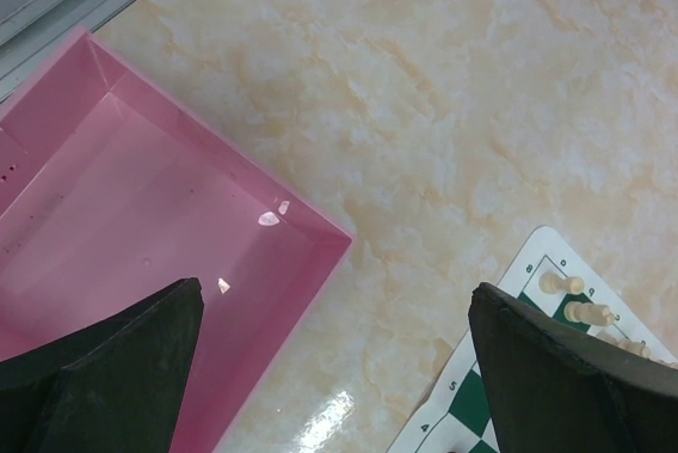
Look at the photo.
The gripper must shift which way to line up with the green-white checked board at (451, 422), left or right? right
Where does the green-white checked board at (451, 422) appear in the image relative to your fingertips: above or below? Below
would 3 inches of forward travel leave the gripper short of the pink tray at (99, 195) Yes
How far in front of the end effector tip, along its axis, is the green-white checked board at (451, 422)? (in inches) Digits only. 1.3
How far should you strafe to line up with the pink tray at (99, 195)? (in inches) 5.4 left
